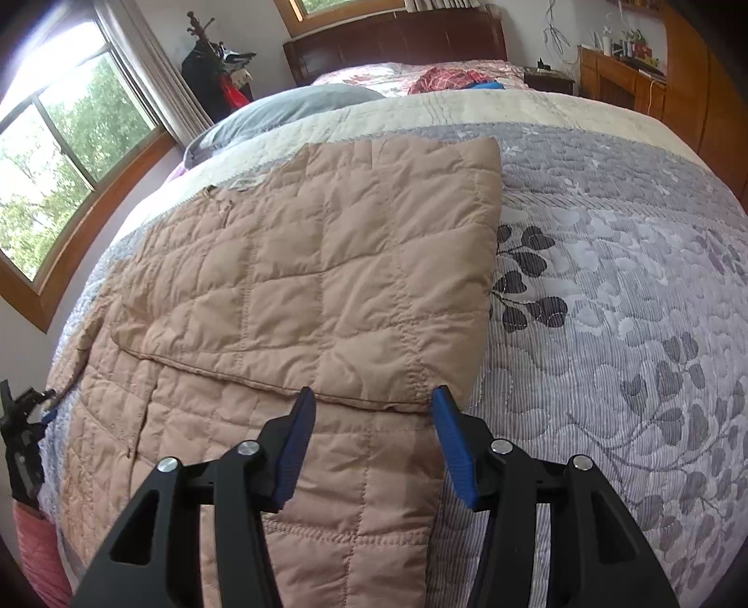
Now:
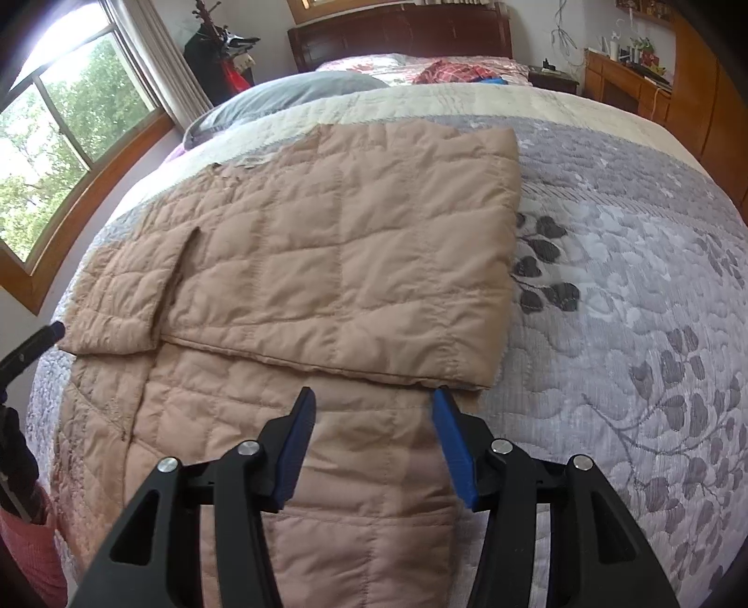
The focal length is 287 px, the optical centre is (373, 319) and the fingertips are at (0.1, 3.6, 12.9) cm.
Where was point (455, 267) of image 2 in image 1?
[424, 292]
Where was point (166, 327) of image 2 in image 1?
[164, 351]
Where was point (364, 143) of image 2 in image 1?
[350, 161]
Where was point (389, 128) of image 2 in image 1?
[374, 144]
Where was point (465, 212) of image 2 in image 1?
[437, 234]
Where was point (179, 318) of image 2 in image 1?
[176, 343]
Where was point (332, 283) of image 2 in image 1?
[314, 311]
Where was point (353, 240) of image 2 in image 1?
[333, 267]
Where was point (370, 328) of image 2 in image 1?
[346, 355]
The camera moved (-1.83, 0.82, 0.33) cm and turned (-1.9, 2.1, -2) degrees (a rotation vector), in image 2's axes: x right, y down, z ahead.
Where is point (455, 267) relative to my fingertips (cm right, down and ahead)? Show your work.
Match in image 1: (424, 292)
Lens distortion: small
Without the rotation = (424, 292) rotated by (1.9, -2.1, 2) degrees = (414, 284)
Parallax in x = 414 - 455 = -41 px
Pixels from centre = 414 - 373 = 41 px
Depth = (focal length * move right - pixels from centre * move ahead) / parallax = (287 * (-1.83) - 41 * 0.33) / (-41) = (-525.21 - 13.53) / (-41) = -538.74 / (-41) = 13.1 cm
Right of the camera ≈ 3.9 cm
Down from the camera ≈ -2.5 cm
From the fingertips = (right, down, depth) - fingertips = (3.9, -2.5, 13.1) - (0.1, 3.6, 12.9) = (3.8, -6.1, 0.2) cm
Between the fingers? no
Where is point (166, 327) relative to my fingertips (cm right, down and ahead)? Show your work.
Match in image 1: (164, 351)
Lens distortion: too large to triangulate
Depth by eye ≈ 18.3 cm
Right of the camera ≈ -16.2 cm
Down from the camera ≈ 0.6 cm
From the fingertips = (right, down, depth) - fingertips = (-16.2, 0.6, 18.3) - (0.1, 3.6, 12.9) = (-16.3, -3.0, 5.4) cm
Between the fingers? no
